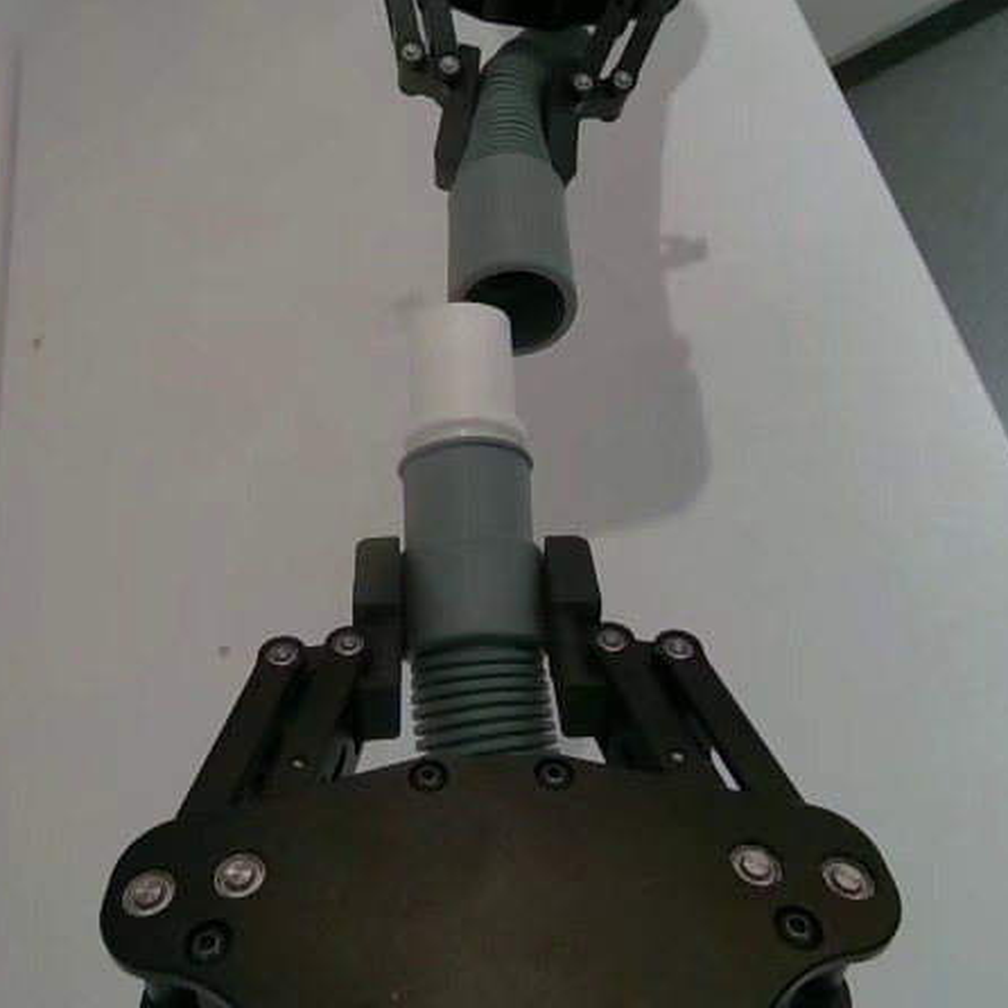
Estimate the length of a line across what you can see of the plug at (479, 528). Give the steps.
Real size ≈ 2.5 cm
Opposite edges: (402, 536), (531, 524)
Size in pixels = sqrt((531 - 402)^2 + (536 - 524)^2) = 130 px
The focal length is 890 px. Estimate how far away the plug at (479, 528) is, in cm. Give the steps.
Depth = focal length * real size / size in pixels = 890 * 2.5 / 130 = 17.1 cm
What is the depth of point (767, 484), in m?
0.302
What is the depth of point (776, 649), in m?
0.282
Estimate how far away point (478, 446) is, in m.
0.173
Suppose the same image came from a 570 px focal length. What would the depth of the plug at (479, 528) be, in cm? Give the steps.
Depth = focal length * real size / size in pixels = 570 * 2.5 / 130 = 11.0 cm
